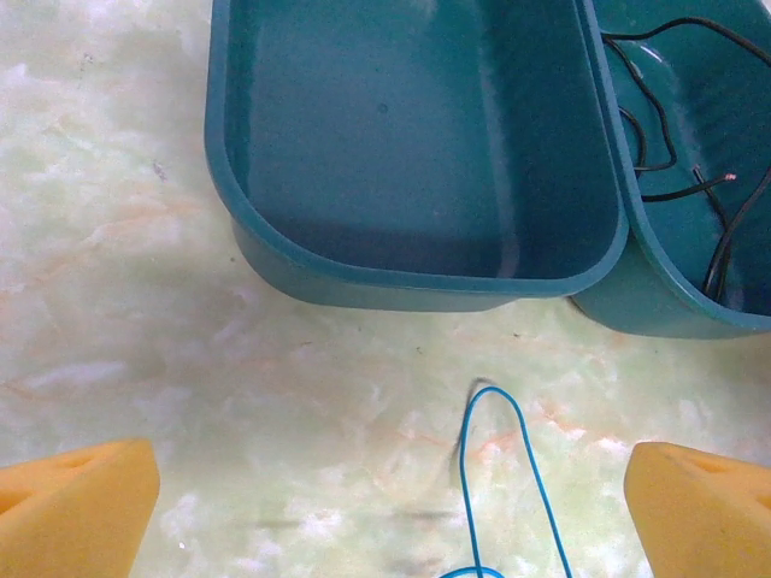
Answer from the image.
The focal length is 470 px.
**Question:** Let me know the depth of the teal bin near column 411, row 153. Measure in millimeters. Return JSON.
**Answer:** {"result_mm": 244}

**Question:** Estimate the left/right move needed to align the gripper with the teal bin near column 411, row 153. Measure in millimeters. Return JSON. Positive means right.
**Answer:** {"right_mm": 9}

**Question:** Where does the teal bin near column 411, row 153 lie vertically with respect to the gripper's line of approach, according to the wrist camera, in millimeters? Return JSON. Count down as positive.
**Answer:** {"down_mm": -14}

